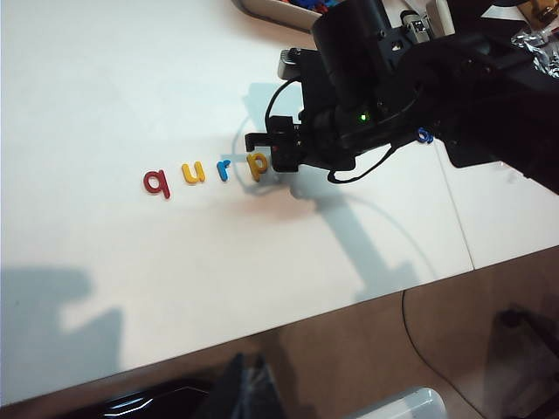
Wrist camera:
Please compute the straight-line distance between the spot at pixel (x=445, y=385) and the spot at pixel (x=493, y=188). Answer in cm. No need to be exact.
105
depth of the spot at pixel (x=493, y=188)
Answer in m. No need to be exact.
0.66
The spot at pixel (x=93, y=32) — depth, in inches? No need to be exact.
18
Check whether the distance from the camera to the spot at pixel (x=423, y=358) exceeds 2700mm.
No
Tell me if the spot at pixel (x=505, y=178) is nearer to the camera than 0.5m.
No
